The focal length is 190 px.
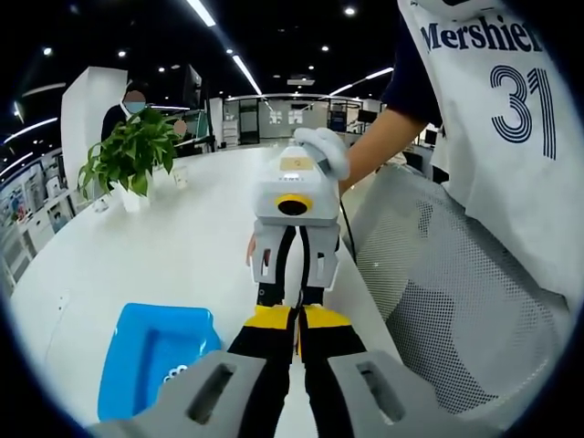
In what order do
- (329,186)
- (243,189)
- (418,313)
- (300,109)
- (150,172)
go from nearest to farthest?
(329,186)
(418,313)
(150,172)
(243,189)
(300,109)

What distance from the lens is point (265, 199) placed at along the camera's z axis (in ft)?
0.483

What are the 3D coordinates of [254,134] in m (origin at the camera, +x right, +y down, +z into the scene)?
(-1.282, -2.715, 5.550)

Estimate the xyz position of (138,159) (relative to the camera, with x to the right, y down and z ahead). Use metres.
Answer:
(-0.450, -0.177, 0.396)

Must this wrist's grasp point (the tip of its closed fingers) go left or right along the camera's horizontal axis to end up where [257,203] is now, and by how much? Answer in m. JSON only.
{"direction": "left", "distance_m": 0.034}

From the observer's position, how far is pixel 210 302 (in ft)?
0.759

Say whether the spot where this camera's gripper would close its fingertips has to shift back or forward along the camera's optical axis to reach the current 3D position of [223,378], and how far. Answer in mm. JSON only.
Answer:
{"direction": "back", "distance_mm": 71}

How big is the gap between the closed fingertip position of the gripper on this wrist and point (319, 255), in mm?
74

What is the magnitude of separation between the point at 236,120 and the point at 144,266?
607.3 centimetres

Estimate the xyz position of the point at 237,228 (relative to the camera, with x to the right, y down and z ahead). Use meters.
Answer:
(-0.125, 0.017, 0.408)

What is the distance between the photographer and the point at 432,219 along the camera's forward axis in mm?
228

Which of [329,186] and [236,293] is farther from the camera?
[236,293]

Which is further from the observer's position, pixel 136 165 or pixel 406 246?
pixel 136 165

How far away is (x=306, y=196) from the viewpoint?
0.141 m

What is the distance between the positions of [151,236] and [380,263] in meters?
0.491

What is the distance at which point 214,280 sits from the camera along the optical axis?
26.9 cm

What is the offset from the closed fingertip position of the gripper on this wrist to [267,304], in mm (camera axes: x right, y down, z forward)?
(-29, 19, 50)

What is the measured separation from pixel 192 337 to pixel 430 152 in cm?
411.5

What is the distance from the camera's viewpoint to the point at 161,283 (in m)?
0.250

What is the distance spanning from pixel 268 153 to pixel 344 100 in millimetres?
5524

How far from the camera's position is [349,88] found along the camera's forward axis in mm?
4689

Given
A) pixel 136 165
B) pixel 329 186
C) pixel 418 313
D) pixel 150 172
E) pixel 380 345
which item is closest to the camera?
pixel 329 186

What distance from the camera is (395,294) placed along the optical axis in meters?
0.248

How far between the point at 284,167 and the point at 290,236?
8.0 centimetres

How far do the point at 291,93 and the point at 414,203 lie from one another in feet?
20.461

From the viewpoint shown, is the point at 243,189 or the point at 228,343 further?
the point at 243,189

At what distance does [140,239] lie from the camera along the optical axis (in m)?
0.356
